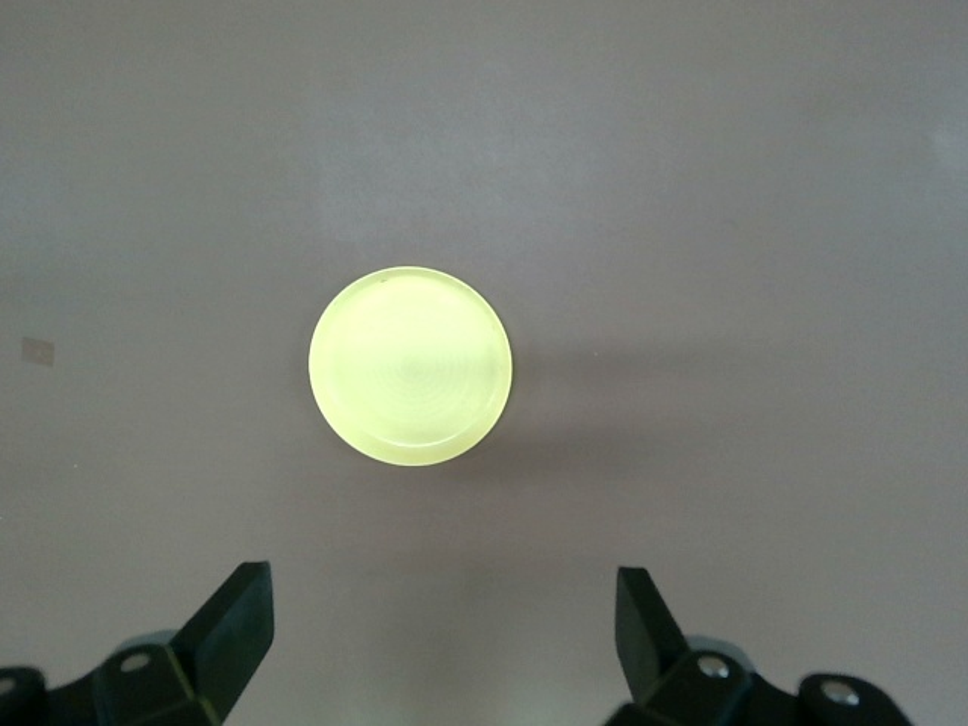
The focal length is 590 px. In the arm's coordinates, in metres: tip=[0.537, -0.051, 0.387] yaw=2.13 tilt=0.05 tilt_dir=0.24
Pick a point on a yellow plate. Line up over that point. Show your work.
Yellow plate: pixel (409, 348)
Where the gripper would land: (478, 362)
Error right in the image ~ -0.065 m
Error up in the image ~ 0.013 m
Image right, in the arm's axes = (cos(yaw), sin(yaw)) = (cos(2.13), sin(2.13)) = (-0.531, 0.848)
Image up, in the arm's axes = (-sin(yaw), cos(yaw)) = (-0.848, -0.531)
Move = error right * image right + error up * image up = -0.065 * (-0.531, 0.848) + 0.013 * (-0.848, -0.531) = (0.023, -0.062) m
New position = tip + move = (0.537, -0.051) + (0.023, -0.062) = (0.560, -0.113) m
Length of the move = sqrt(0.023**2 + (-0.062)**2) = 0.066 m
Lined up to begin with (within 0.02 m)? 0.066 >= 0.02, so no
